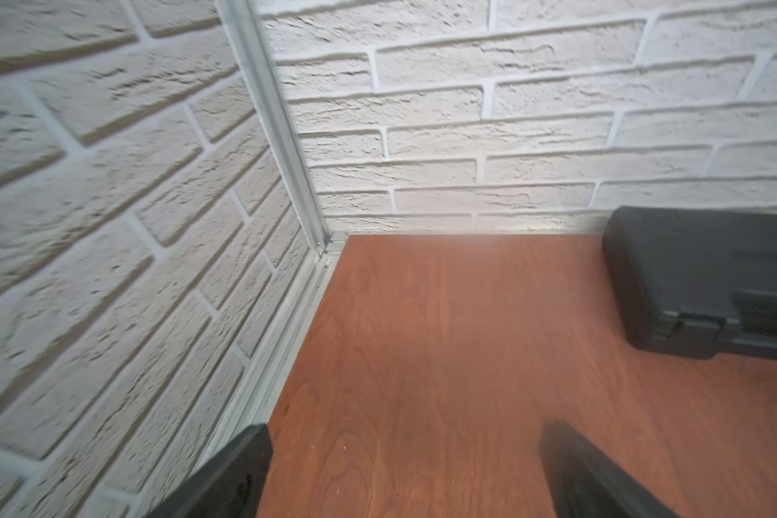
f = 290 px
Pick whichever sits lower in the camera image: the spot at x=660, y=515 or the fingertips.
the spot at x=660, y=515
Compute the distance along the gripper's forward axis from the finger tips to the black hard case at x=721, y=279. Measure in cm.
19.6 centimetres
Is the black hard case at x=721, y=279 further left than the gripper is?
no
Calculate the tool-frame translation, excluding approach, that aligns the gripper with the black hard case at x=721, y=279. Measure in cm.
32.0 centimetres right and 5.9 centimetres down
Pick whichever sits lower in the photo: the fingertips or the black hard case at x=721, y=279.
the fingertips
